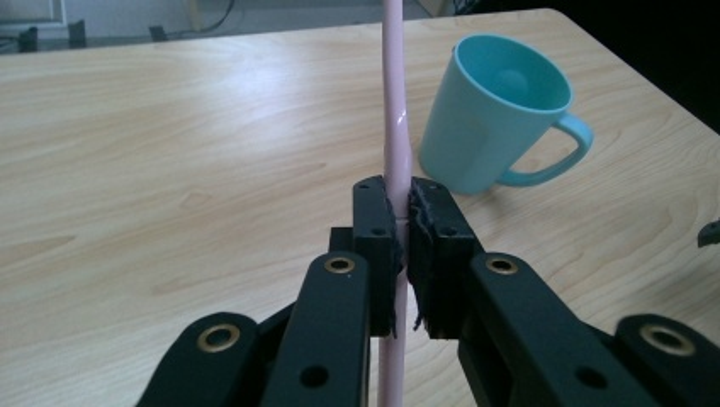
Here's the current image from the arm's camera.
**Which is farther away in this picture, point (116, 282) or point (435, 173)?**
point (435, 173)

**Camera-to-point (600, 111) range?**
44.6 centimeters

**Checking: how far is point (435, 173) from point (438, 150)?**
2.3 centimeters

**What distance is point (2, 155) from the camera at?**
24.9 centimeters

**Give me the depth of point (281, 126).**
31.9 centimeters

